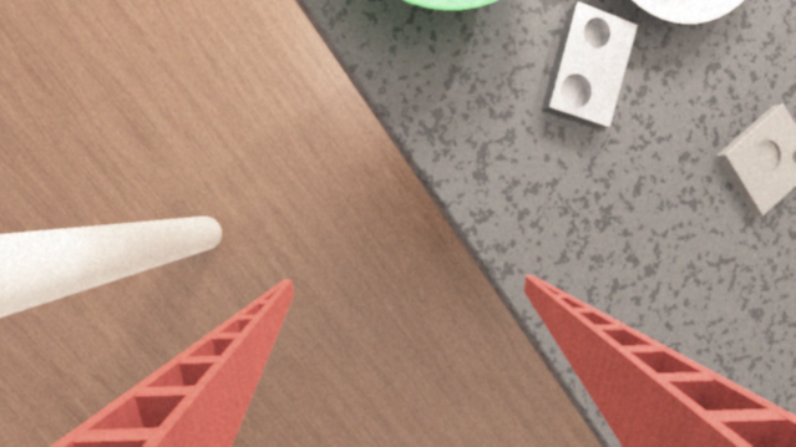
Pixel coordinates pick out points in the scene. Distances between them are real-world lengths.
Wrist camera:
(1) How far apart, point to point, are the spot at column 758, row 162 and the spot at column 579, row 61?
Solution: 0.228 m
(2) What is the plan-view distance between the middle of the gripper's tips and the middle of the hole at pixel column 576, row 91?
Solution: 0.226 m
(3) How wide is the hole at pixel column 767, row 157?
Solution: 0.035 m
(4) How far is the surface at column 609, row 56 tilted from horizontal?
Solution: 0°
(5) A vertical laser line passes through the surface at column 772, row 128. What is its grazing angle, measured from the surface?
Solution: 90°
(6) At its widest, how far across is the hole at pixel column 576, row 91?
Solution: 0.032 m
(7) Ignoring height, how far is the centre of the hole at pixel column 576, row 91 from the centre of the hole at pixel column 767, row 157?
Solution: 0.227 m
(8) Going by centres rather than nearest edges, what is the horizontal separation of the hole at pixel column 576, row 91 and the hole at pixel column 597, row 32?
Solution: 0.056 m
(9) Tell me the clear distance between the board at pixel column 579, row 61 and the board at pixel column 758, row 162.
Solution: 0.136 m
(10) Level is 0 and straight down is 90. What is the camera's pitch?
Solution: 81°
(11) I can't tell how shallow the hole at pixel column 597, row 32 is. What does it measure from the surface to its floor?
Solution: 0.010 m
